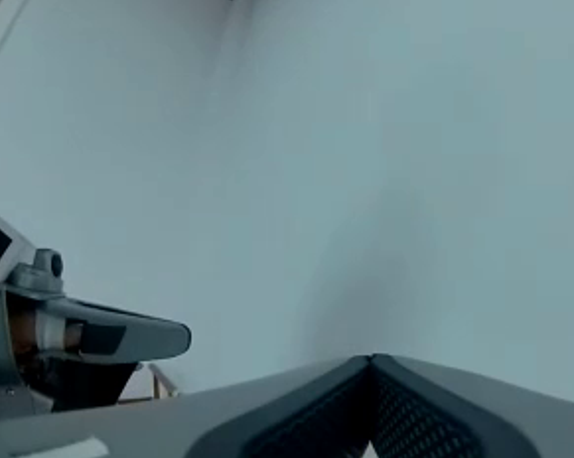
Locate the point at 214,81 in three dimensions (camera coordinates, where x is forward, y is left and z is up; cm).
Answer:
(130.9, 35.6, 65.4)

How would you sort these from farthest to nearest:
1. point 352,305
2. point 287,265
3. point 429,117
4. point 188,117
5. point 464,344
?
point 188,117 > point 287,265 > point 352,305 > point 429,117 > point 464,344

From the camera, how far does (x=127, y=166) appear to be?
116.0 cm

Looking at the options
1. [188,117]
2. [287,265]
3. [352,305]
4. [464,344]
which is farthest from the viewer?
[188,117]

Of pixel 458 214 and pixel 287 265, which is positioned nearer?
pixel 458 214

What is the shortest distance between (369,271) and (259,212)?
0.434 m

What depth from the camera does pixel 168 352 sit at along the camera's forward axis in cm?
22.4

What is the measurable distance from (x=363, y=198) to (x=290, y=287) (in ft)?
0.938

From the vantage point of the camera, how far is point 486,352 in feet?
1.101

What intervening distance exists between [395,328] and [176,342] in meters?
0.366

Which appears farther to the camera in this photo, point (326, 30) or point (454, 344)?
point (326, 30)

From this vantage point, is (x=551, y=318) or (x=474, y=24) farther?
(x=474, y=24)

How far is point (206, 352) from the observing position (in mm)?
1084

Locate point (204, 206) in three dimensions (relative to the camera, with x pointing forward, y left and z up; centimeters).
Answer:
(119.6, 32.4, 8.6)

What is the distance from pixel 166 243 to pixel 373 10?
108.5cm

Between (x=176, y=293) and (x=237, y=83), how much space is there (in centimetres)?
87.8

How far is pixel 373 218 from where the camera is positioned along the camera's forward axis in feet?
1.745

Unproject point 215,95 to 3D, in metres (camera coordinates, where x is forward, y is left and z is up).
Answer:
(1.265, 0.328, 0.566)

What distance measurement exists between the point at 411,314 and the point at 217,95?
3.897 feet

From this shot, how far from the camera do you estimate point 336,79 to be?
68.2cm

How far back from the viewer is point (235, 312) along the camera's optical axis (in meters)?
0.919

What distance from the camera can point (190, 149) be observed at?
51.09 inches

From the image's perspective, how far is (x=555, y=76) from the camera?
0.277 meters
